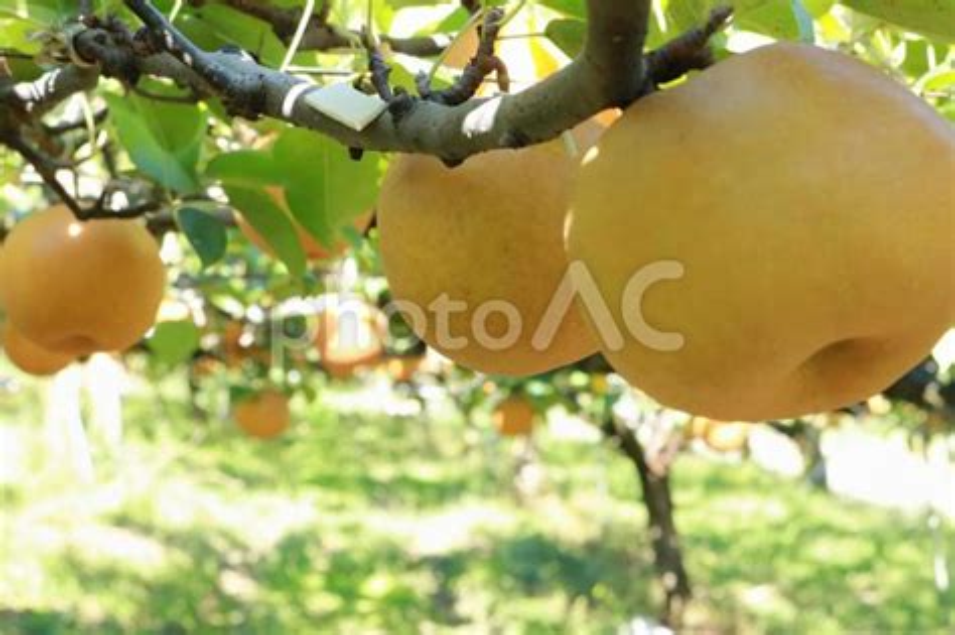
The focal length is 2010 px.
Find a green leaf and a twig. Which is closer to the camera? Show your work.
Green leaf: pixel (325, 182), depth ~ 114.2 cm
Twig: pixel (474, 67), depth ~ 78.8 cm
Compare the depths: 78.8 < 114.2
Closer to the camera: twig
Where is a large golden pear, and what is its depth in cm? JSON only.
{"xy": [484, 255], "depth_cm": 82.3}
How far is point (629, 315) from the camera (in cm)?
69.1
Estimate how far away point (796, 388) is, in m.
0.722
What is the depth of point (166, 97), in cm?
124.9
